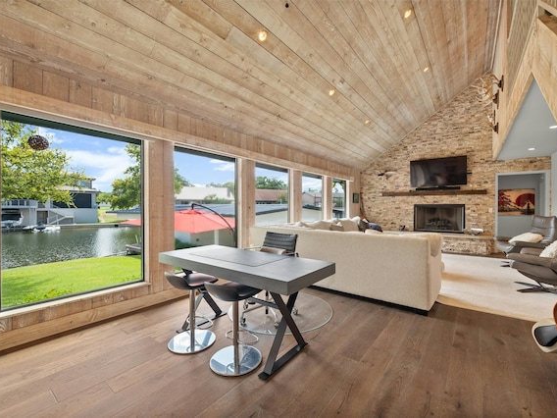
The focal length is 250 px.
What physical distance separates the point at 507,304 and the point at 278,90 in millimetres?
4211

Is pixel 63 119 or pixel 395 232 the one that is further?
pixel 395 232

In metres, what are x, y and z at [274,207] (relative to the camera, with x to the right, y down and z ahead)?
(-0.08, -0.03, 5.69)

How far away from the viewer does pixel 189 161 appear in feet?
13.1

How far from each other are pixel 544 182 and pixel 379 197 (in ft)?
13.4

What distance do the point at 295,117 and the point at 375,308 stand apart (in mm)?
3336

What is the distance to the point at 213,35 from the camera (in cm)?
262

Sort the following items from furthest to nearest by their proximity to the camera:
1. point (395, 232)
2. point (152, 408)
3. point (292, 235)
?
1. point (395, 232)
2. point (292, 235)
3. point (152, 408)

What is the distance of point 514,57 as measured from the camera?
272 centimetres

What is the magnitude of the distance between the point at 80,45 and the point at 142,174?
149 cm

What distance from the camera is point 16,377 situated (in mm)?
2009

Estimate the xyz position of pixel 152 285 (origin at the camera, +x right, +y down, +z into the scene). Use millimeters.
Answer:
(-1631, 990, 3367)

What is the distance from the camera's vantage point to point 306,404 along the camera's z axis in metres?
1.64

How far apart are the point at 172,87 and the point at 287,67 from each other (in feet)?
4.88

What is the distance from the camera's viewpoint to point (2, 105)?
2.34 meters

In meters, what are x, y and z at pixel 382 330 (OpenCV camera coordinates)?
(1.09, 1.26, 2.57)

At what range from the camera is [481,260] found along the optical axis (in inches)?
217

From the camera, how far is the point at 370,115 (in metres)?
5.58

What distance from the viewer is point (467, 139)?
7.02 m

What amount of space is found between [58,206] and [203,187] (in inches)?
71.0

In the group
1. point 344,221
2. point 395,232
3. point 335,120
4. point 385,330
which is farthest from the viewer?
point 395,232

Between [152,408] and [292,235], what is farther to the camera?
[292,235]

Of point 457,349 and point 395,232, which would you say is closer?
point 457,349
